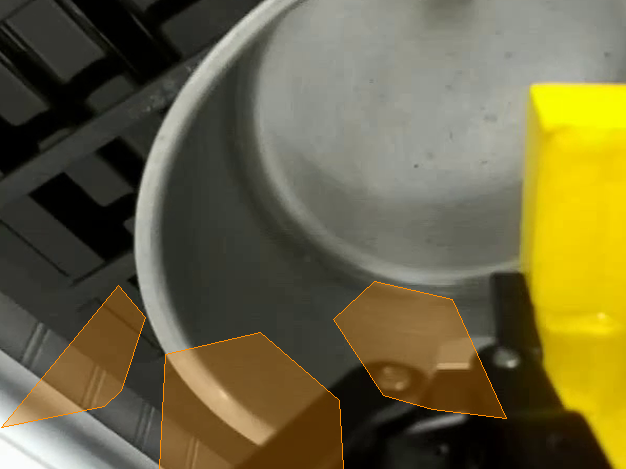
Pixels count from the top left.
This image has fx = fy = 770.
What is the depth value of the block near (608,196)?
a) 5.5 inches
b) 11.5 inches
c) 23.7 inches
a)
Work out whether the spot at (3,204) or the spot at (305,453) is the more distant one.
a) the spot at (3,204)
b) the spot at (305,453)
a)
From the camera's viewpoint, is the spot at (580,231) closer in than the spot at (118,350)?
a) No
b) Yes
b)
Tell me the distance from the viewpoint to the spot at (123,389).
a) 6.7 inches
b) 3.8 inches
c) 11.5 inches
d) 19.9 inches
d)
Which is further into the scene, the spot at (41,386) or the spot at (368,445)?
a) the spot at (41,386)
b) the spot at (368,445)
a)
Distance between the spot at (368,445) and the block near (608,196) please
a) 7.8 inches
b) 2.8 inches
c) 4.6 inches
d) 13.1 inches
b)
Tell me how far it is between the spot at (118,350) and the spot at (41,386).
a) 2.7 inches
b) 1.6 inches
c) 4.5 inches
c)
